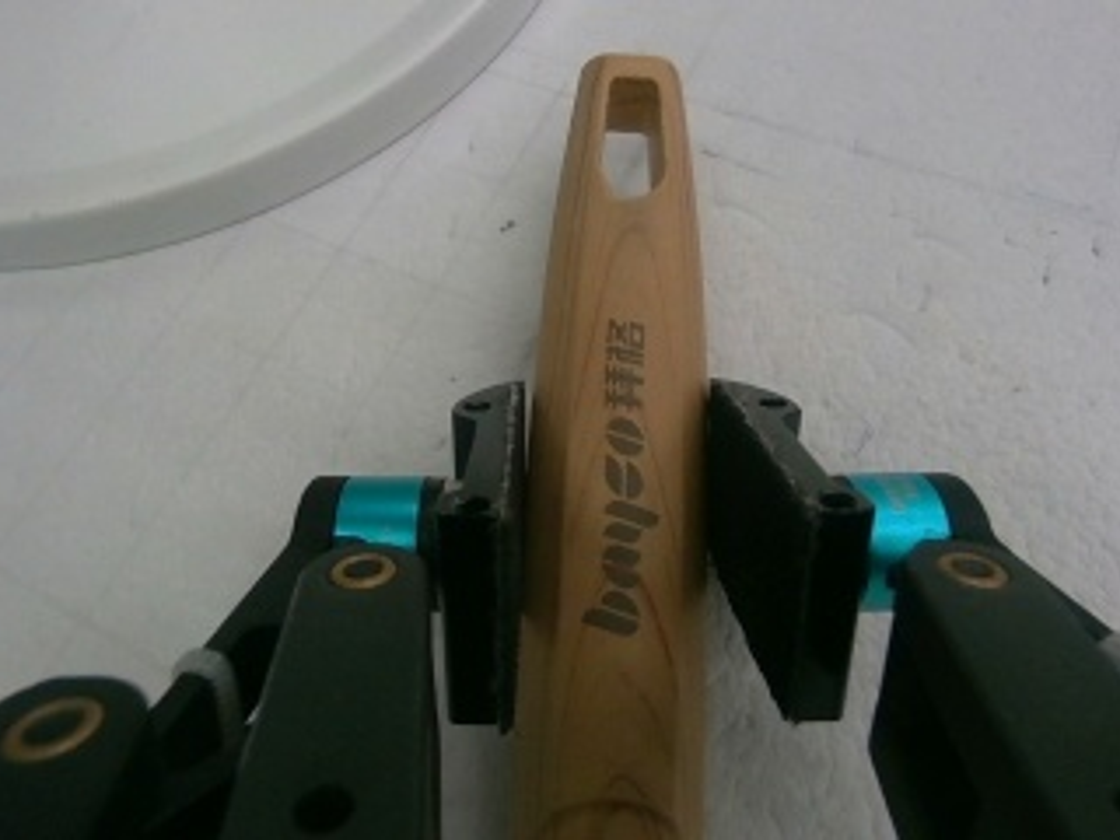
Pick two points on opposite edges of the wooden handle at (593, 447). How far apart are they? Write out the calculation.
Actual span ~ 1.9 cm
Endpoints: (531, 447), (703, 449)
Span in pixels = sqrt((703 - 531)**2 + (449 - 447)**2) = 172 px
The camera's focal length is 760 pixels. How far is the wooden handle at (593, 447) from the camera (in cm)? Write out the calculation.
Distance from the camera = focal length * actual span / span in pixels = 760 * 1.9 / 172 = 8.4 cm
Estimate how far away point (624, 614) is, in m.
0.081
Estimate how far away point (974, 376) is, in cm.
11.6
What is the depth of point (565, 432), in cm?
8.3
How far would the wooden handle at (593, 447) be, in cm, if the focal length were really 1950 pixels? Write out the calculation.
Distance from the camera = focal length * actual span / span in pixels = 1950 * 1.9 / 172 = 21.5 cm
